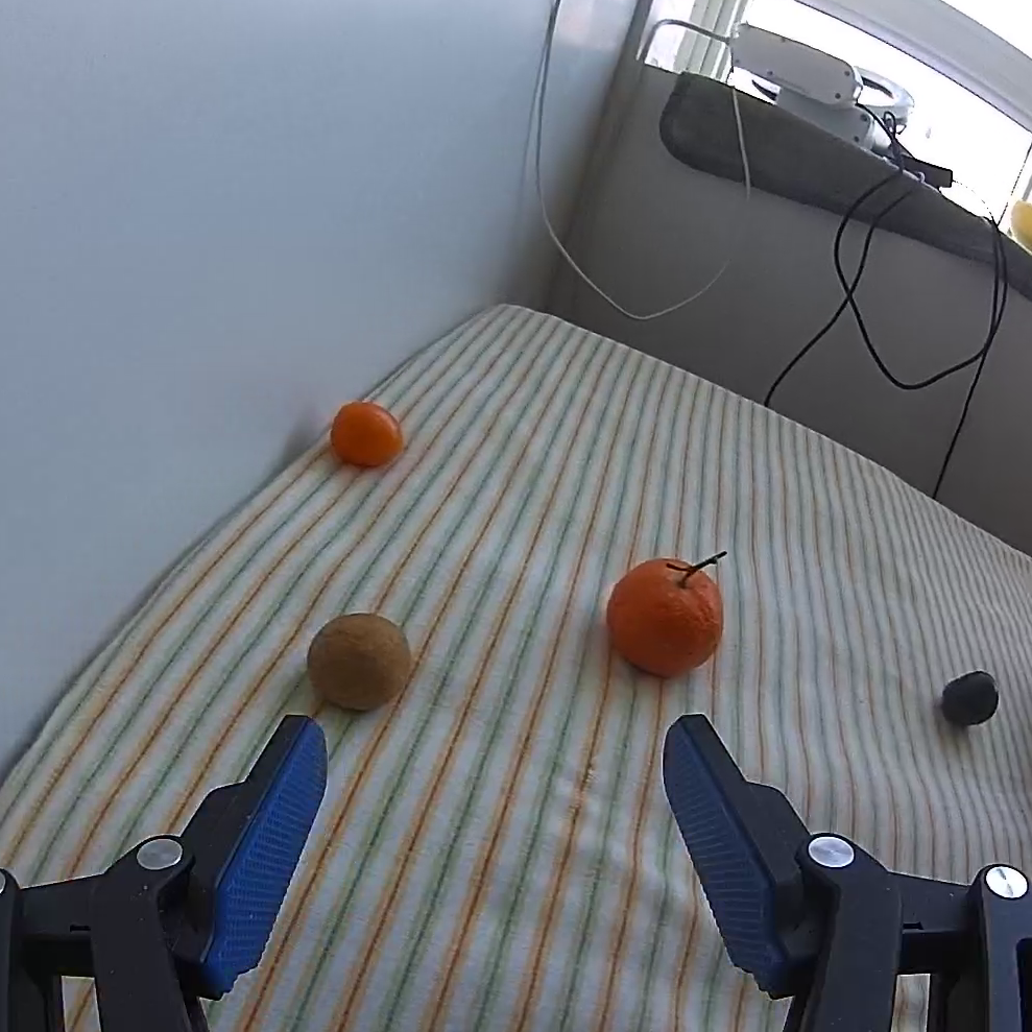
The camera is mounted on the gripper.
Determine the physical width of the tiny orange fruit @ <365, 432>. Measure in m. ~0.027 m.
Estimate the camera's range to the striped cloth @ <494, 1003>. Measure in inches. ~4.6 in.
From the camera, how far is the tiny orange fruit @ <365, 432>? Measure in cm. ~23.4 cm.
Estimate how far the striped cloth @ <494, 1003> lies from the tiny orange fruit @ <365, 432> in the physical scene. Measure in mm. ~193 mm.
